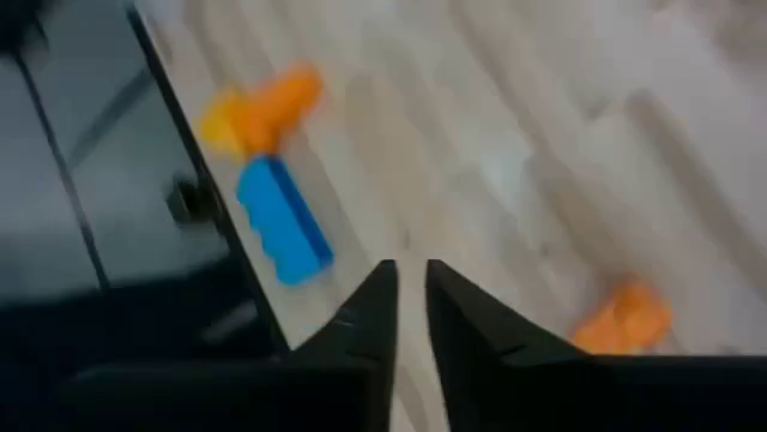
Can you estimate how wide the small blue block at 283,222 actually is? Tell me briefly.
It measures about 57 mm.

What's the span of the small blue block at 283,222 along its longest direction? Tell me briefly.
Roughly 132 mm at its longest.

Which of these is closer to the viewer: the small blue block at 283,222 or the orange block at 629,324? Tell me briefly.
The orange block.

